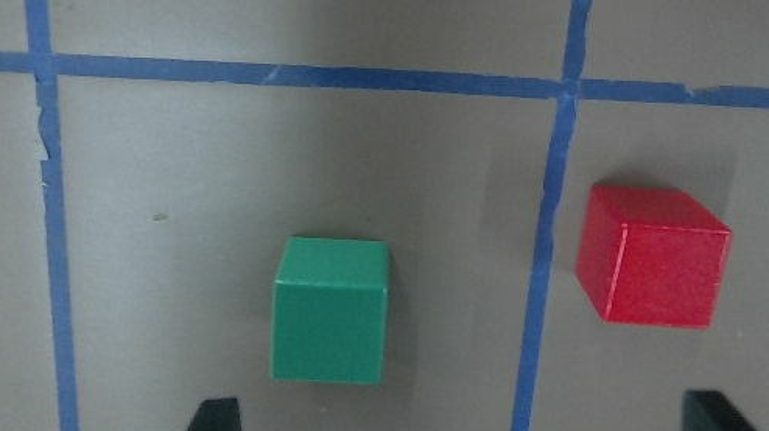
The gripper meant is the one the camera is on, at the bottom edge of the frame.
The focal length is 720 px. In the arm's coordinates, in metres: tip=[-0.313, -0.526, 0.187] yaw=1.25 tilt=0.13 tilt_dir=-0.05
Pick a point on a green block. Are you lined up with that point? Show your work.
Green block: pixel (330, 282)
Spot straight below the gripper: (412, 175)
Offset right in the image ≈ -0.038 m
Offset up in the image ≈ -0.034 m
Image right, in the arm's axes = (cos(yaw), sin(yaw)) = (cos(1.25), sin(1.25)) = (0.315, 0.949)
Image up, in the arm's axes = (-sin(yaw), cos(yaw)) = (-0.949, 0.315)
Move = offset right × image right + offset up × image up = -0.038 × (0.315, 0.949) + (-0.034) × (-0.949, 0.315) = (0.020, -0.047) m
Goal = tip + move = (-0.313, -0.526) + (0.020, -0.047) = (-0.293, -0.573) m
Distance to move = √(0.020² + (-0.047)²) = 0.051 m
Lined up (within 0.02 m)? 0.051 ≥ 0.02, so no
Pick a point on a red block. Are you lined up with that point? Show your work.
Red block: pixel (653, 254)
Spot straight below the gripper: (412, 175)
Offset right in the image ≈ 0.100 m
Offset up in the image ≈ -0.025 m
Image right, in the arm's axes = (cos(yaw), sin(yaw)) = (cos(1.25), sin(1.25)) = (0.315, 0.949)
Image up, in the arm's axes = (-sin(yaw), cos(yaw)) = (-0.949, 0.315)
Move = offset right × image right + offset up × image up = 0.100 × (0.315, 0.949) + (-0.025) × (-0.949, 0.315) = (0.055, 0.087) m
Goal = tip + move = (-0.313, -0.526) + (0.055, 0.087) = (-0.258, -0.439) m
Distance to move = √(0.055² + 0.087²) = 0.103 m
Lined up (within 0.02 m)? 0.103 ≥ 0.02, so no
